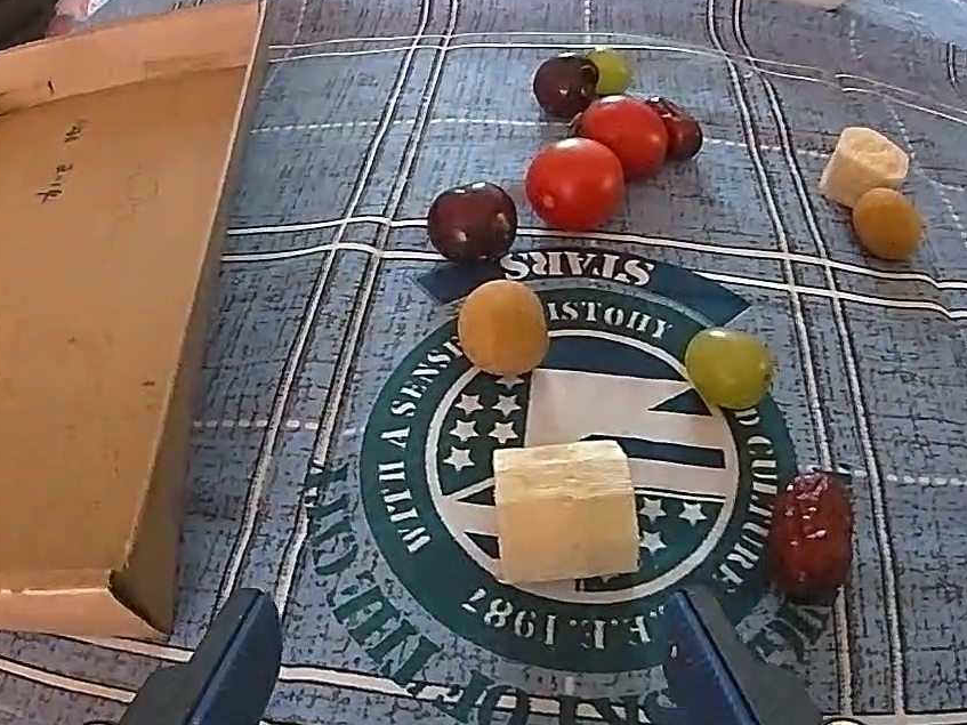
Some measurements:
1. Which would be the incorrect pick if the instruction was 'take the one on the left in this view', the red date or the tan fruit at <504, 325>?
the red date
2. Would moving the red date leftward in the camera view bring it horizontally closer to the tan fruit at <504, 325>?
yes
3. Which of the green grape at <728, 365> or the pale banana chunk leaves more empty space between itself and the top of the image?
the pale banana chunk
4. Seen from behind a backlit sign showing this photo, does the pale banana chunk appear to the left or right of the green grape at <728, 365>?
right
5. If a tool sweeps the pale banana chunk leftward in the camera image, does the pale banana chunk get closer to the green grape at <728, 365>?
no
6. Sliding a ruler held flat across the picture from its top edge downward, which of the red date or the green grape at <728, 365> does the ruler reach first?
the green grape
